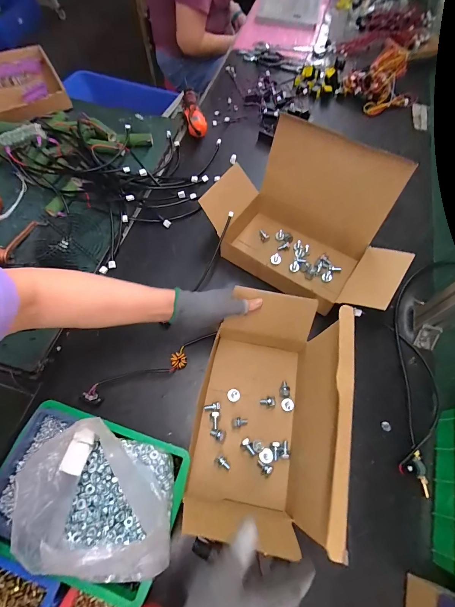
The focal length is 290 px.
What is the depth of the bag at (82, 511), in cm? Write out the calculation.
Opposite edges: (92, 417), (92, 583)
Physical size ≈ 19.9 cm
Apparent size = 583 - 417 = 166 px
Depth = focal length * physical size / apparent size = 290 * 19.9 / 166 = 34.8 cm
